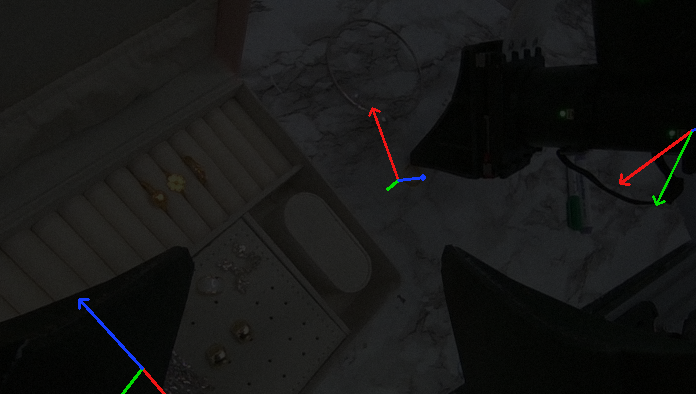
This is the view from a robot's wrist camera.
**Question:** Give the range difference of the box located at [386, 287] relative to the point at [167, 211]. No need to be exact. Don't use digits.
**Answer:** Forty millimetres.

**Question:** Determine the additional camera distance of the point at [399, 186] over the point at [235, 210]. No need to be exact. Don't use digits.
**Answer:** One hundred forty-nine millimetres.

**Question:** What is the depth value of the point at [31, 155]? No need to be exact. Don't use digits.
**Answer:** One hundred eighty-eight millimetres.

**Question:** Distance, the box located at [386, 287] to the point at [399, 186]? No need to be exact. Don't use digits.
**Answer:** One hundred forty-six millimetres.

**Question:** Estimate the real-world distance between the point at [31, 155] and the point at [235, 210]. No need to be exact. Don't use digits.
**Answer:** One hundred five millimetres.

